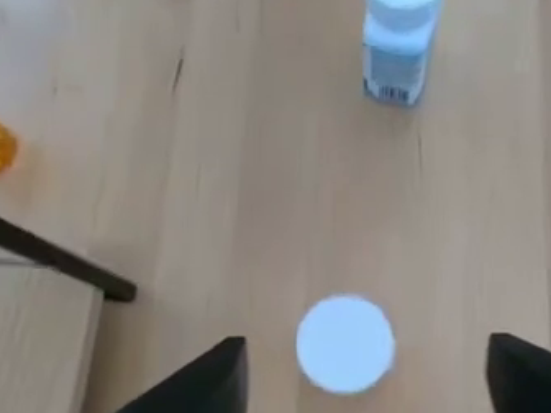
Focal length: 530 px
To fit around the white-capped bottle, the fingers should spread 1.8 inches.
